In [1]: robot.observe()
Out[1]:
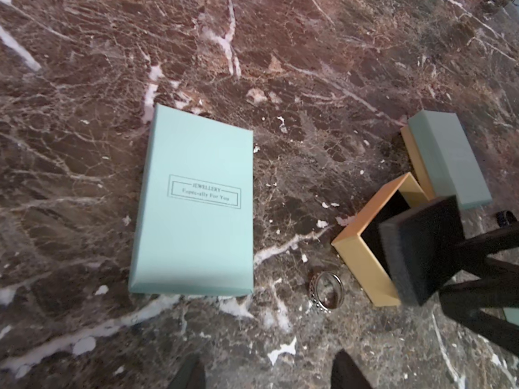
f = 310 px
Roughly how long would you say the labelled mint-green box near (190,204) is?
8.0 cm or so.

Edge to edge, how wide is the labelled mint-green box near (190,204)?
It measures about 5.1 cm.

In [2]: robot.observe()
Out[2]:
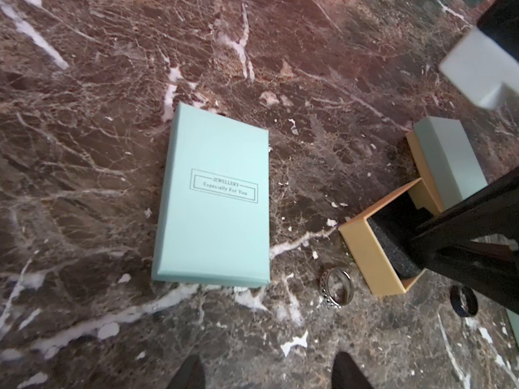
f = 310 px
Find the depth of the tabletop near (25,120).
14.4 cm or so.

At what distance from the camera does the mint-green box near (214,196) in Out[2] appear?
About 14.5 cm.

